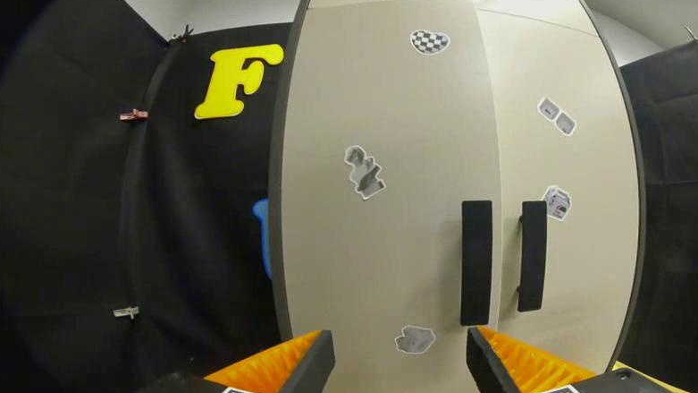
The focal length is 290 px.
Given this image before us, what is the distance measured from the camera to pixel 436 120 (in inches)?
11.52

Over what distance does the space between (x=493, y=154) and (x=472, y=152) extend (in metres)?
0.025

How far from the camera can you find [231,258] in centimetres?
78.3

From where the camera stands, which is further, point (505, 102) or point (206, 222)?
point (206, 222)

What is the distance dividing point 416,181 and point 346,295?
0.160m

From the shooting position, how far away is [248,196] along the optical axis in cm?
79.4

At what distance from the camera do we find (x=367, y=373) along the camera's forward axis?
0.283 metres

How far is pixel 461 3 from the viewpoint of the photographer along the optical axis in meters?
0.305

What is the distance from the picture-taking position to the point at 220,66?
2.701 feet

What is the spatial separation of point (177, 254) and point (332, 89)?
76.7 centimetres

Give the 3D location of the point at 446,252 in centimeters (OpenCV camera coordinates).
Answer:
(10.0, 6.6, 28.0)

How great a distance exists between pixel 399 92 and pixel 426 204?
148 mm

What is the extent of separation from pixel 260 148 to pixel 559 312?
0.822 metres

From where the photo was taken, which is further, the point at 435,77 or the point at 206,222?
the point at 206,222

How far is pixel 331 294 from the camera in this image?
299 millimetres

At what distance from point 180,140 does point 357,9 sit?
0.720 m

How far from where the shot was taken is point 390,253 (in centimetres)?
29.0

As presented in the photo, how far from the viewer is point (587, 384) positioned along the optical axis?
50 mm

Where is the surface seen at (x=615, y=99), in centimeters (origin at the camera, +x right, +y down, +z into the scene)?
(38.4, -17.0, 26.1)

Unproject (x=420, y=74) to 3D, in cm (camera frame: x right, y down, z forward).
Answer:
(7.9, -16.4, 30.2)
